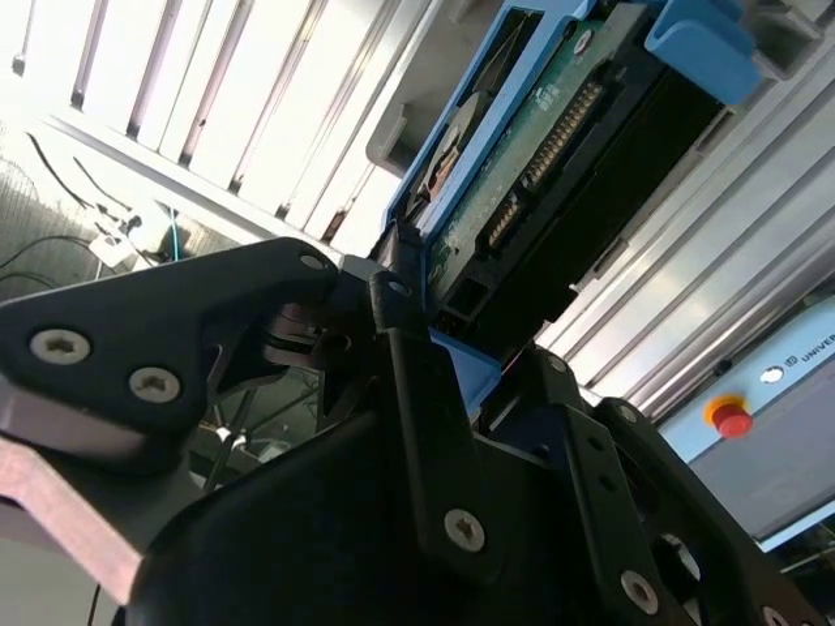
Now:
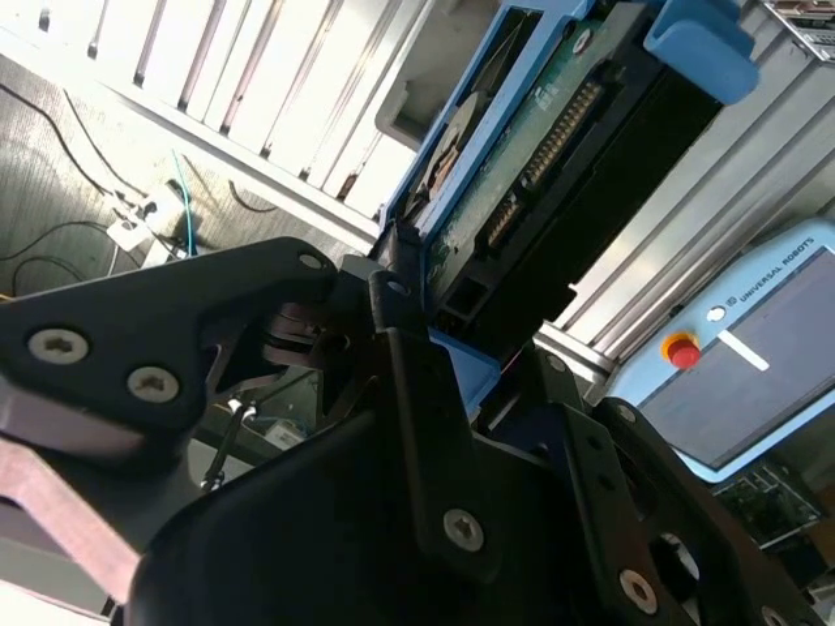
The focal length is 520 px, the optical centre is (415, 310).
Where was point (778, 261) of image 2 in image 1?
out of view
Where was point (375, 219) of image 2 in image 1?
hidden
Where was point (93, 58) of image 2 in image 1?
[19, 73]
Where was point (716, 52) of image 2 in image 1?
moved
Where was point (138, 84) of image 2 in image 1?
[78, 106]
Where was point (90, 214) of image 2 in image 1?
[71, 228]
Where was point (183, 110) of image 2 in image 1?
[133, 137]
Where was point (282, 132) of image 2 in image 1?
[256, 159]
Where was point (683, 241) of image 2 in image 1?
[732, 290]
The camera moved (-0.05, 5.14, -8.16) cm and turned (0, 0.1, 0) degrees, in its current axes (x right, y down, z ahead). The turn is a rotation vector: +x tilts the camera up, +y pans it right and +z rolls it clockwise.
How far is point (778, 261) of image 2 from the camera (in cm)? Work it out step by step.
In image 1: out of view, so can't triangulate
Depth by eye ≈ 48.6 cm
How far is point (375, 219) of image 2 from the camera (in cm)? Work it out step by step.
In image 1: hidden, so can't triangulate
Depth by eye ≈ 51.2 cm
